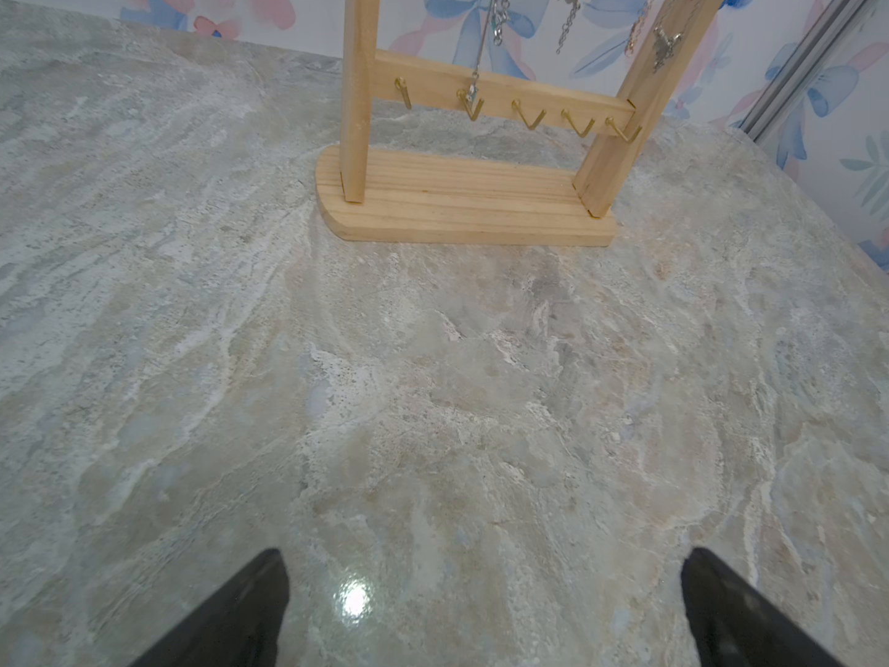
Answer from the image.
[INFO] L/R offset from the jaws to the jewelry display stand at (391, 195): 70 mm left
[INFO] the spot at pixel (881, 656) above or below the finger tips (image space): below
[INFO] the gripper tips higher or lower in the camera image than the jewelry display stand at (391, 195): lower
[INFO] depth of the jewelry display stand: 303 mm
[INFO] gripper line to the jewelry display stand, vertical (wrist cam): 33 mm up
